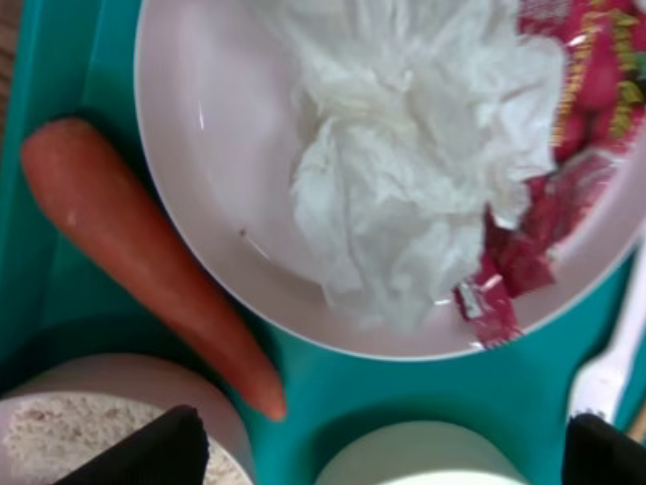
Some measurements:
Input: In a top-bottom mirrored copy of this photo, which side shows the white plate seen at column 211, row 62, left or right?
Output: Left.
Input: Suppose the lens faces north horizontally: is the crinkled red wrapper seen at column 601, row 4 more to the west or east of the image centre?
Output: East.
